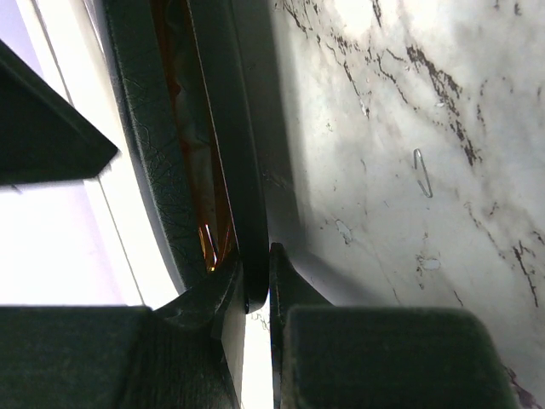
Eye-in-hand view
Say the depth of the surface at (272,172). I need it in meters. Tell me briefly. The surface at (272,172) is at a depth of 0.139 m.
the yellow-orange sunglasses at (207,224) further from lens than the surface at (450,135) yes
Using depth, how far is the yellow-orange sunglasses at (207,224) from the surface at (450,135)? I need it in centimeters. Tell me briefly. The distance of the yellow-orange sunglasses at (207,224) from the surface at (450,135) is about 10.5 cm.
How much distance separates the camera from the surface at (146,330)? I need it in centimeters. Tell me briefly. The surface at (146,330) is at a depth of 4.0 cm.
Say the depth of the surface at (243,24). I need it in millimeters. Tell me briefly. The distance between the lens and the surface at (243,24) is 124 mm.
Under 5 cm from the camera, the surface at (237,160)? no
